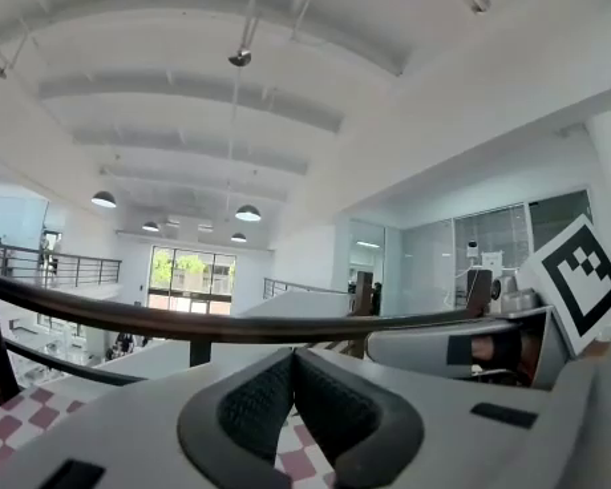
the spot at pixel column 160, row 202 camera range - 531 cm
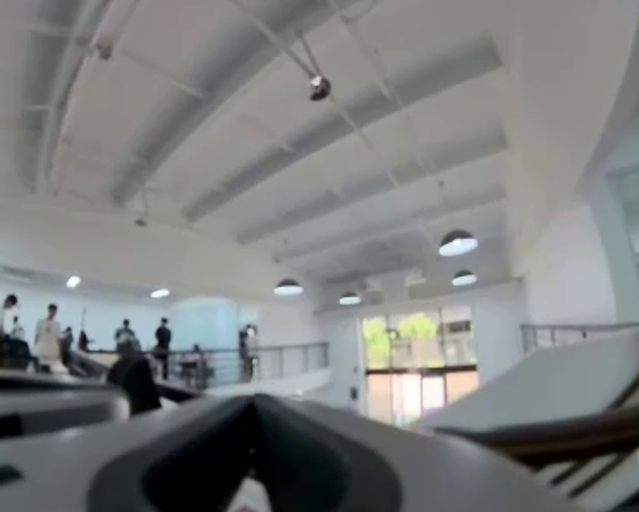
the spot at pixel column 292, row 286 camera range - 487 cm
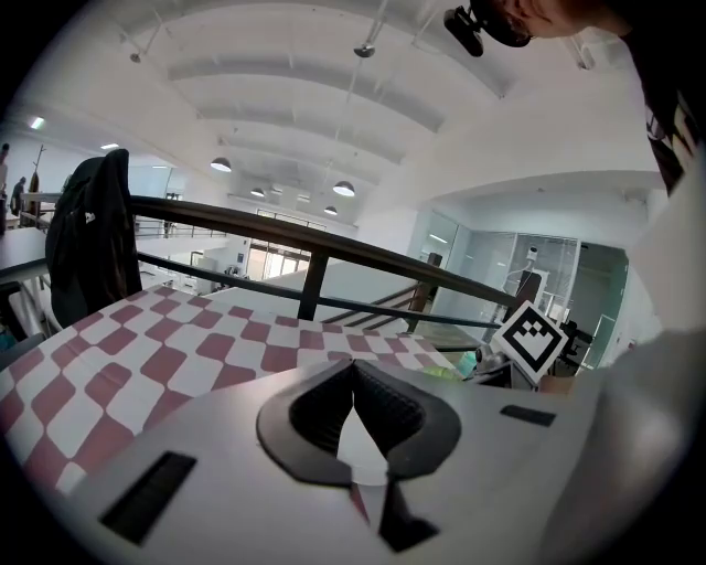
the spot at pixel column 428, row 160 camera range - 253 cm
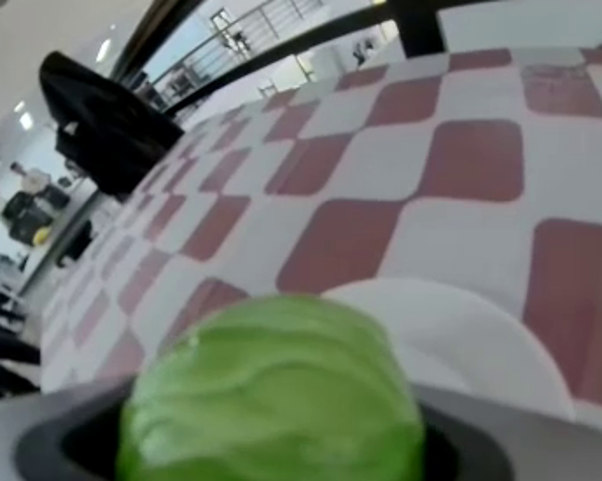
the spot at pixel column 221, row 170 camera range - 33 cm
